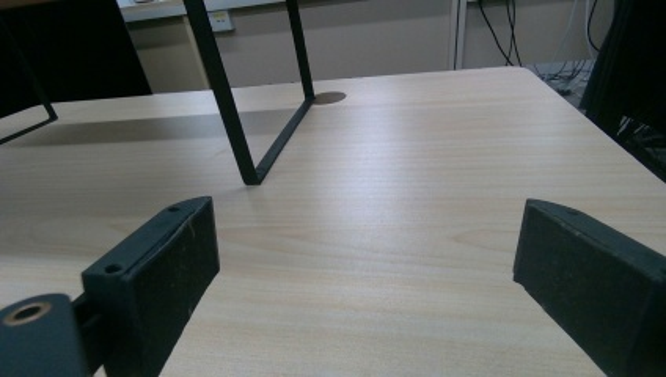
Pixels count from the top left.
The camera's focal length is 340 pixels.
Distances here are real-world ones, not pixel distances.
What's the as-the-crow-flies distance from pixel (275, 175) to pixel (40, 159)? -> 0.243 metres
Who's closer to the camera, pixel (344, 316) or pixel (275, 175)? -> pixel (344, 316)
distance camera pixel (134, 192) -> 0.239 metres
Pixel (51, 18) nearer to the lens than pixel (120, 151)? Yes or no? -> no
What's the range from the camera to pixel (40, 159)? -> 0.312 metres
In this picture, how far from the camera is pixel (443, 343)? -> 0.120 metres
Based on this photo, what's the distance between pixel (344, 316) and pixel (120, 151)? -> 0.275 metres
